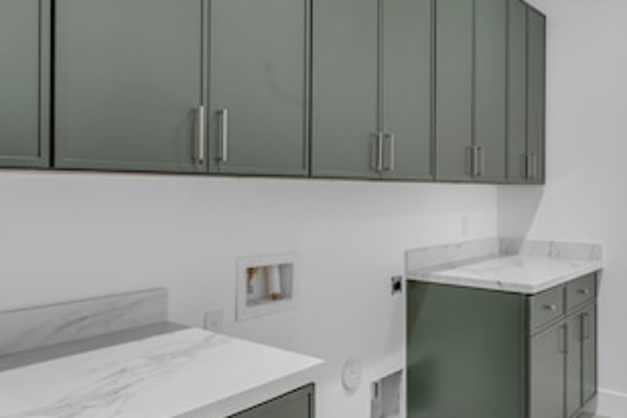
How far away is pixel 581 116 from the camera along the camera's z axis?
11.7 feet

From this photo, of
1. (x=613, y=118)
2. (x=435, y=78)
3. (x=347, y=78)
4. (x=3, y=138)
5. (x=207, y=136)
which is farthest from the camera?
(x=613, y=118)

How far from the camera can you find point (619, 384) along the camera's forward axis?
137 inches

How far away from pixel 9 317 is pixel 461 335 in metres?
2.01

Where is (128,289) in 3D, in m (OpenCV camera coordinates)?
(-0.55, 0.24, 1.79)

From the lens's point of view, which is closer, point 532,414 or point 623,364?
point 532,414

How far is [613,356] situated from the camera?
11.5 feet

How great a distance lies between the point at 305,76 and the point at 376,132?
1.41ft

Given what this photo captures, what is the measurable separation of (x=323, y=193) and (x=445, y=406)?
4.08ft

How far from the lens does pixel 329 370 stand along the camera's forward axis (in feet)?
8.34

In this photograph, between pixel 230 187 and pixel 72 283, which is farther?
pixel 230 187

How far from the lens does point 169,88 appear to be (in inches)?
57.0

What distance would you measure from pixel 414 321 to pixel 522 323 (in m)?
0.55

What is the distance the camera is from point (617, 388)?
3.48 m

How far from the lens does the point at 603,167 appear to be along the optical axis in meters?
3.48

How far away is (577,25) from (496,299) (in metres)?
1.90

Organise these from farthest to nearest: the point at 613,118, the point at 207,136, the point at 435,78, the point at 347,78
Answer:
the point at 613,118 → the point at 435,78 → the point at 347,78 → the point at 207,136

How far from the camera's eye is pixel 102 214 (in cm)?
172

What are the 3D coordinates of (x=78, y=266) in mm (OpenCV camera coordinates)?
(-656, 158, 1661)

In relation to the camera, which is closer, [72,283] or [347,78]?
[72,283]

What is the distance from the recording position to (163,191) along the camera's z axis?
6.18ft

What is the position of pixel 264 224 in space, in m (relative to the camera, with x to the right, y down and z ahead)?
(-0.18, 0.05, 2.24)

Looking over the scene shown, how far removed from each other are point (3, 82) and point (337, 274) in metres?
1.67
